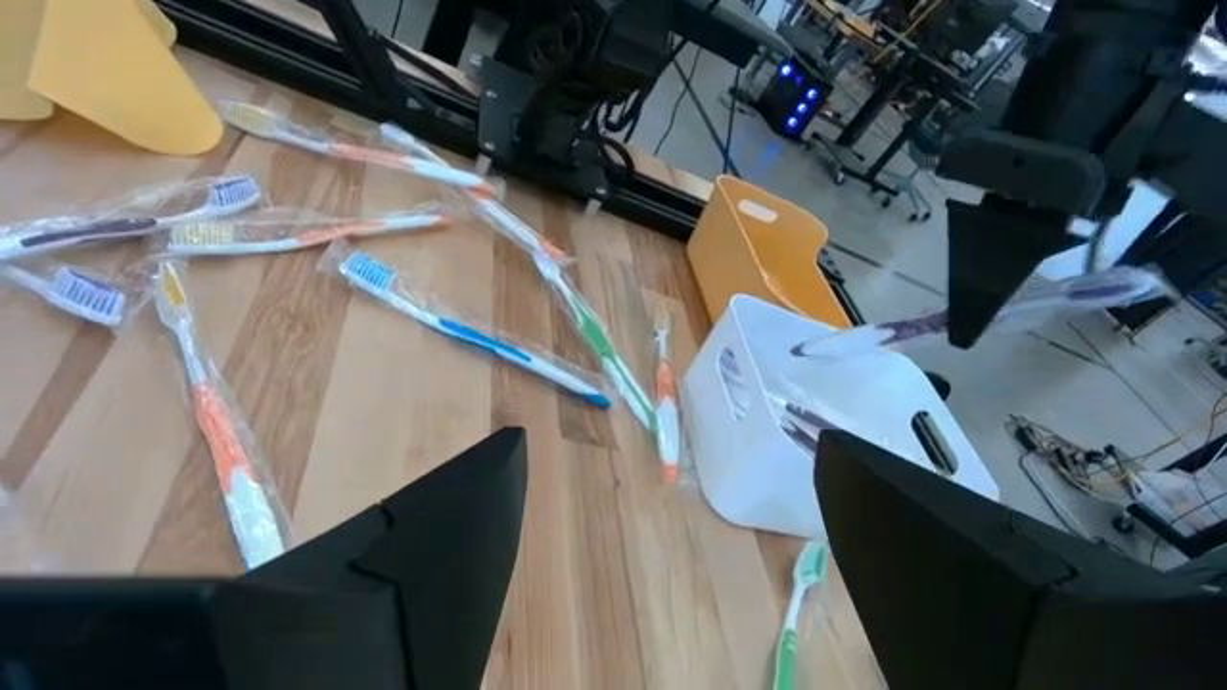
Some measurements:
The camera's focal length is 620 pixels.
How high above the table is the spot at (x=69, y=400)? 0.0 centimeters
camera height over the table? 26.5 centimeters
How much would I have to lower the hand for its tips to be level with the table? 19.4 centimeters
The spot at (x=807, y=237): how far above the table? 5.8 centimeters
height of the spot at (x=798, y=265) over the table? 3.0 centimeters
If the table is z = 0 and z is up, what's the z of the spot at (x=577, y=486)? 0.0 centimeters
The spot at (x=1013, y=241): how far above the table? 21.6 centimeters
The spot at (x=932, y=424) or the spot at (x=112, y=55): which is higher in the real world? The spot at (x=932, y=424)
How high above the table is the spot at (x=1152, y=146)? 27.6 centimeters
